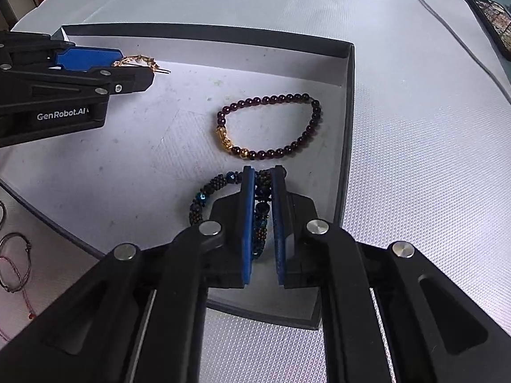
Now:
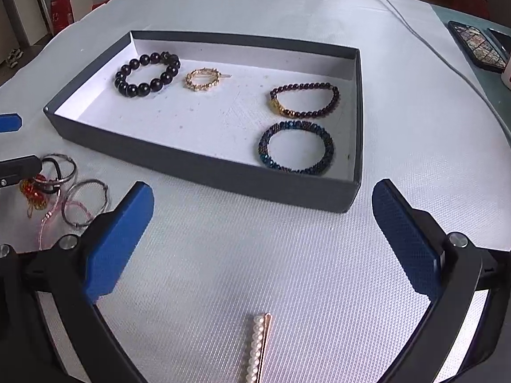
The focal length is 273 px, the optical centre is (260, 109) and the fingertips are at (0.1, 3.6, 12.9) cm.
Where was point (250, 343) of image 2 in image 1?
out of view
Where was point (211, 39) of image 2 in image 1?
[153, 32]
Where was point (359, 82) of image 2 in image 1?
[351, 92]
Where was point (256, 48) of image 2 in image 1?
[210, 43]
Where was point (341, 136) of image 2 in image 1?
[318, 186]
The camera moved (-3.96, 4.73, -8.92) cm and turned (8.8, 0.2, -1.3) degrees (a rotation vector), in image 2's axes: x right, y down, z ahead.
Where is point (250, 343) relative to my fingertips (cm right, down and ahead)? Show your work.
In image 1: out of view, so can't triangulate
Estimated depth: about 11.4 cm
Right of the camera: about -0.6 cm
Down from the camera: about 13.5 cm
Offset = (right, down, depth) - fingertips = (-0.6, 13.5, 11.4) - (0.1, 3.6, 12.9) = (-0.7, 9.9, -1.5) cm
If I closed now, would that point be between the fingertips? no
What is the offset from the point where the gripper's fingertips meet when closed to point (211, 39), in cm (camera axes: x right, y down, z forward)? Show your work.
In image 1: (153, 32)
Lens distortion: too large to triangulate
Estimated depth: about 30.9 cm
Right of the camera: about -5.7 cm
Down from the camera: about -8.2 cm
Offset = (right, down, depth) - fingertips = (-5.7, -8.2, 30.9) - (0.1, 3.6, 12.9) = (-5.8, -11.8, 18.0) cm
If I closed now, would that point be between the fingertips? no
